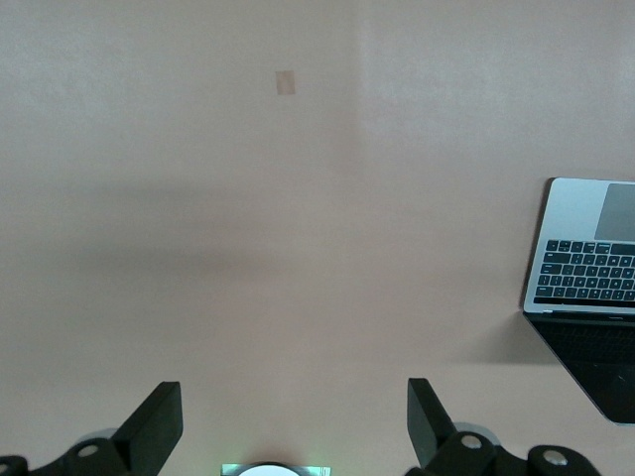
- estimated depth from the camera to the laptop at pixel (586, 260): 57.4 centimeters
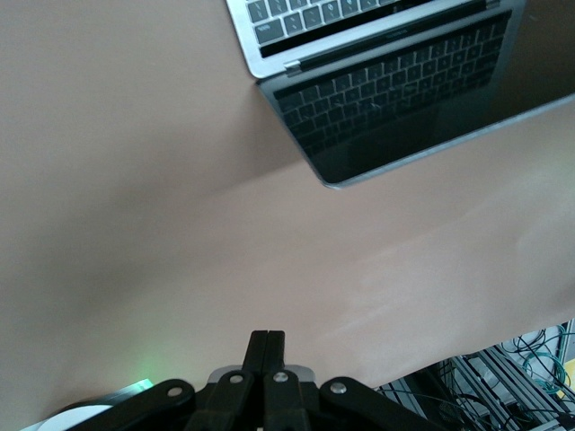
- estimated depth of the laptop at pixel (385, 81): 27.8 centimeters
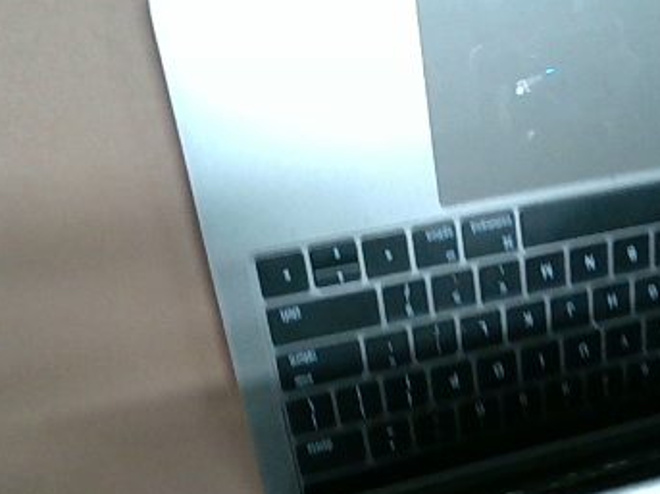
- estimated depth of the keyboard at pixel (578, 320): 29.2 centimeters
